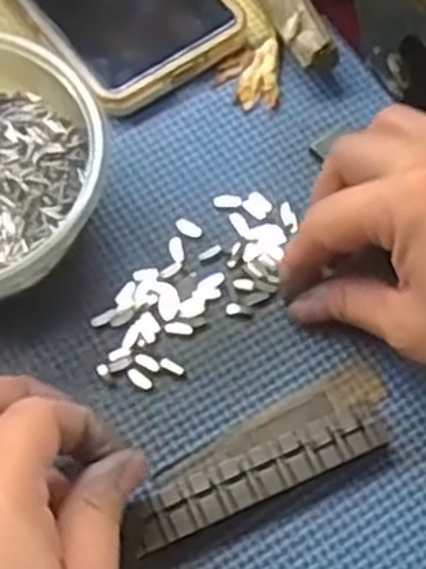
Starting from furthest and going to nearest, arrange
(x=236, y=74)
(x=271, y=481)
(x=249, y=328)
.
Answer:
(x=236, y=74)
(x=249, y=328)
(x=271, y=481)

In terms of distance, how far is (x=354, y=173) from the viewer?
13.01 inches

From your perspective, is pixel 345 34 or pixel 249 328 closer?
pixel 249 328

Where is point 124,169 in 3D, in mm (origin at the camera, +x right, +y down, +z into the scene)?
(-36, -47, 389)

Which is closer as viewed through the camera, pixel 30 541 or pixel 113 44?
pixel 30 541

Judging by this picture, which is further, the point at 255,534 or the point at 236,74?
the point at 236,74

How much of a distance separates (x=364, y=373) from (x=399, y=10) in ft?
0.472

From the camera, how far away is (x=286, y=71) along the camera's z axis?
40.8cm

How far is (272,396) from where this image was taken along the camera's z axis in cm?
33.9

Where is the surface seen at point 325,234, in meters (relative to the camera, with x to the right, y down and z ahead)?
(0.039, -0.017, 0.313)

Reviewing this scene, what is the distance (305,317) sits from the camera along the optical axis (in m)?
0.343

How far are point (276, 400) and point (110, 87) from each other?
153 mm

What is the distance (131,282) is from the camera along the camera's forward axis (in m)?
0.363

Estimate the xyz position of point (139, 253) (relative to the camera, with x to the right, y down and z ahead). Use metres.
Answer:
(-0.029, -0.012, 0.369)

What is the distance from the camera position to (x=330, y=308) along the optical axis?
33.6 centimetres

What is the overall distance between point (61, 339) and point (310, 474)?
0.112m

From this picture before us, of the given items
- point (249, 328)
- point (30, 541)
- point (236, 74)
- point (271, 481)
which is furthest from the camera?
point (236, 74)

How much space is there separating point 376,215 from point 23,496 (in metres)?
0.140

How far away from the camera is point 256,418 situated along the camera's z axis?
1.088ft

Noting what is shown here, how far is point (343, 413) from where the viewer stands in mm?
323

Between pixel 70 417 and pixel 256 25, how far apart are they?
0.707 feet

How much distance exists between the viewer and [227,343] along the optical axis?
0.350 metres

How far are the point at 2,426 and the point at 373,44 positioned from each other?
23.4cm
